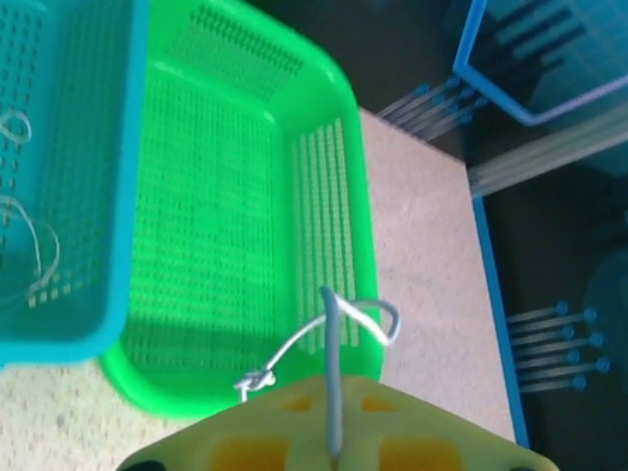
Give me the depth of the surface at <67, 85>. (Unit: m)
0.436 m or so.
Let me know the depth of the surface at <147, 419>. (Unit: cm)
About 43.8 cm.
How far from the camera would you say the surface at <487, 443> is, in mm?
The surface at <487, 443> sits about 69 mm away.
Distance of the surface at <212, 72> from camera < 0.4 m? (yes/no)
no
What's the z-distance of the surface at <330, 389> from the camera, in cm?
It's roughly 8.2 cm from the lens.
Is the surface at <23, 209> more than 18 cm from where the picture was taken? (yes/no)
yes
